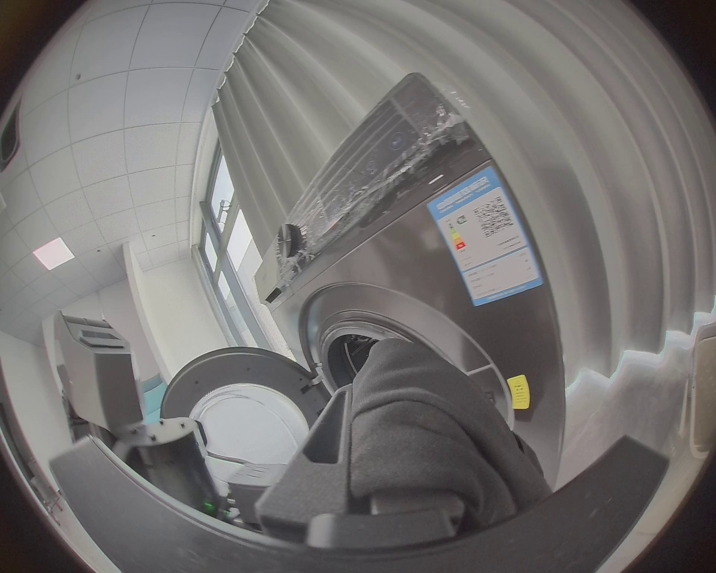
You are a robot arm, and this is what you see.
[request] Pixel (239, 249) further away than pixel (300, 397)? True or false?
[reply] true
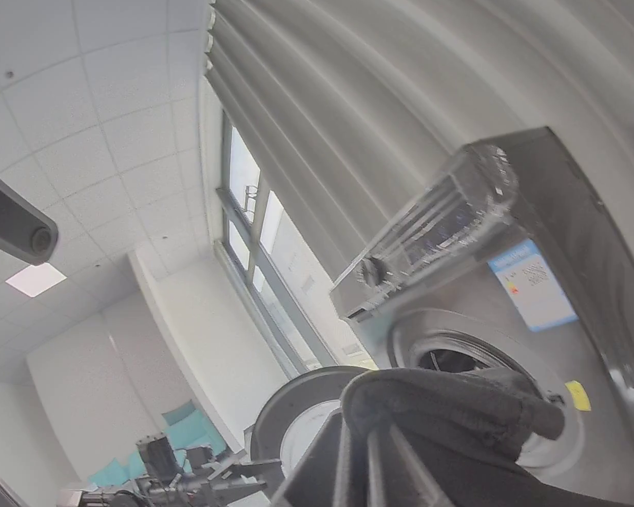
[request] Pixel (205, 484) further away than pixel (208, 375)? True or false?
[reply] false
